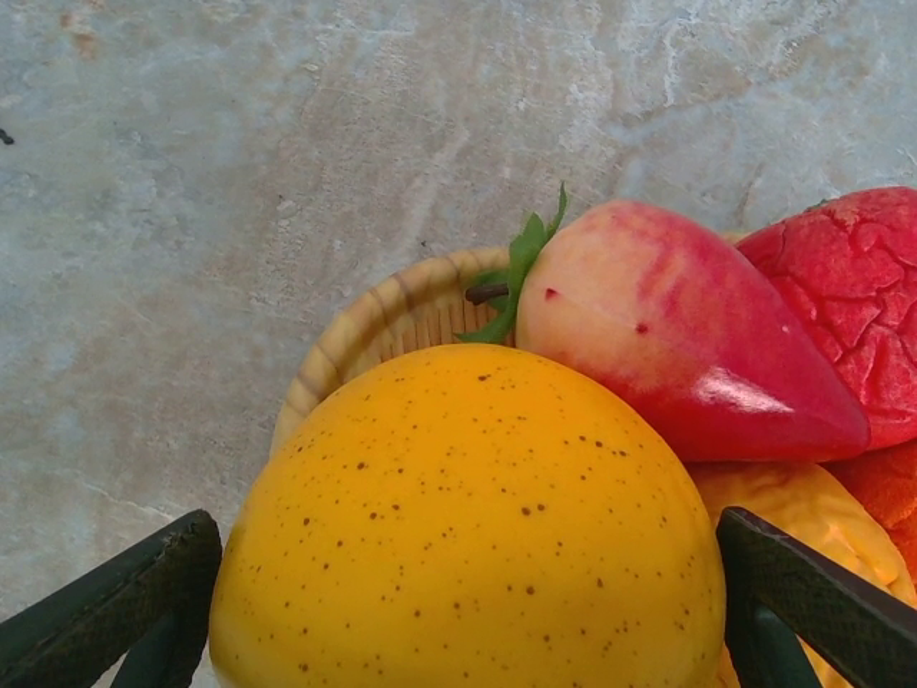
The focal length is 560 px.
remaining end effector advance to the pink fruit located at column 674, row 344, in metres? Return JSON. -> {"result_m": 0.015}
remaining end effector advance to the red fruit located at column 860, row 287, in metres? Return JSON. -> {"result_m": 0.042}
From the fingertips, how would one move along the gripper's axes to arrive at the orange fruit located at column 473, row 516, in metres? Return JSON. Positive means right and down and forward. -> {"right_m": 0.001, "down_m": -0.024, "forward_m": -0.020}
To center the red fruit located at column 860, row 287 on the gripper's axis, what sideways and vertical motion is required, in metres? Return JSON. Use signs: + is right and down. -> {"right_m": 0.085, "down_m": -0.030}
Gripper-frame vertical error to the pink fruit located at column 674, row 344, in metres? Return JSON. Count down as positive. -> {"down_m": -0.030}
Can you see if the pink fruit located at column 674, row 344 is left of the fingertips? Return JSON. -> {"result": false}
